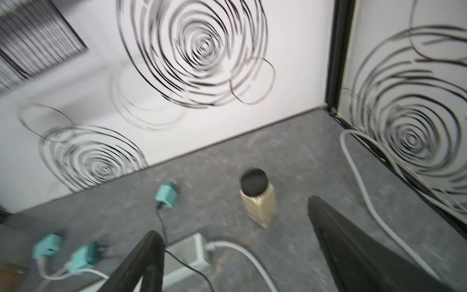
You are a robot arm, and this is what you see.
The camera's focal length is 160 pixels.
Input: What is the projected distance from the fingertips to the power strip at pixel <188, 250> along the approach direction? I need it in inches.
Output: ~4.4 in
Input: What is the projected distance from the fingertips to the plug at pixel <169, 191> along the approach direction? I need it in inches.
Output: ~9.8 in
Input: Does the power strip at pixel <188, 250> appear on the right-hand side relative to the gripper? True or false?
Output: False
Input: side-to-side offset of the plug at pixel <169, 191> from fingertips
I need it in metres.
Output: 0.152 m to the left
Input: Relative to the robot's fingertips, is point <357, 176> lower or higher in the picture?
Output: Higher
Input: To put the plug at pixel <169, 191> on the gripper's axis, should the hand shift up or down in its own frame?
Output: Down
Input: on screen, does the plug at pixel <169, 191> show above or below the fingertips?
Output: Above
